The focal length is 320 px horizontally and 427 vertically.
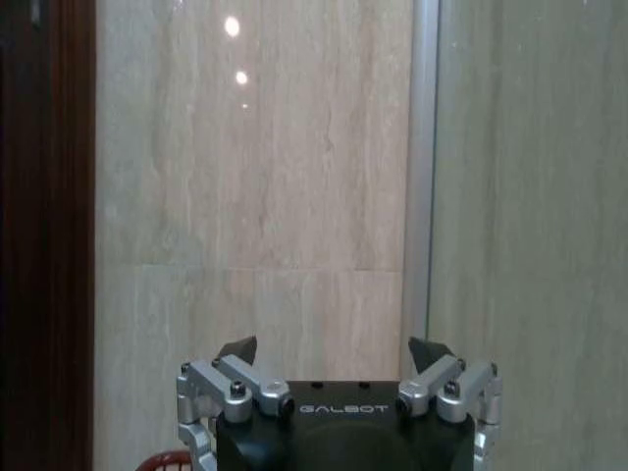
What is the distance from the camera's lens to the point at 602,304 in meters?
0.63

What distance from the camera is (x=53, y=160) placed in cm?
44.5

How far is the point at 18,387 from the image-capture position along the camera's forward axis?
542 millimetres

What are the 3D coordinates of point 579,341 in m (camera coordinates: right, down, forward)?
(0.512, 0.147, 0.615)

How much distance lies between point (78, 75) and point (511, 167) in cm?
70.1

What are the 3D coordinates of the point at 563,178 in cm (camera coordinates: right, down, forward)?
(47.5, -9.0, 60.6)

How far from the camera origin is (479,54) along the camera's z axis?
537 mm

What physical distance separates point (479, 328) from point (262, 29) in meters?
0.53

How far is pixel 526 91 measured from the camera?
0.58m

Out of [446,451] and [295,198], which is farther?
[295,198]

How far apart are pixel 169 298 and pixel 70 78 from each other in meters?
0.27

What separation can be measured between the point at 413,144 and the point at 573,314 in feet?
1.35

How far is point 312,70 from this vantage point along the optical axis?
20.06 inches

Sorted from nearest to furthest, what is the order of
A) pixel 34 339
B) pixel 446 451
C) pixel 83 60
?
pixel 446 451
pixel 83 60
pixel 34 339

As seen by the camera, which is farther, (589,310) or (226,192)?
(589,310)

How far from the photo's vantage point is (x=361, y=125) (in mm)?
525

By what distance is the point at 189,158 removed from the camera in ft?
1.58

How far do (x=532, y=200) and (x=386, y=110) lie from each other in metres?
0.31

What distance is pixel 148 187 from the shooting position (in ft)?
1.56

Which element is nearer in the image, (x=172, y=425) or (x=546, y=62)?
(x=172, y=425)

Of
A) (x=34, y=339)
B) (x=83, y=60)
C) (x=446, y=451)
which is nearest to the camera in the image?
(x=446, y=451)

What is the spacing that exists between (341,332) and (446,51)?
37.6cm

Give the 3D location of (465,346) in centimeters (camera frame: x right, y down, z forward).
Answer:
(26.5, 14.0, 56.0)
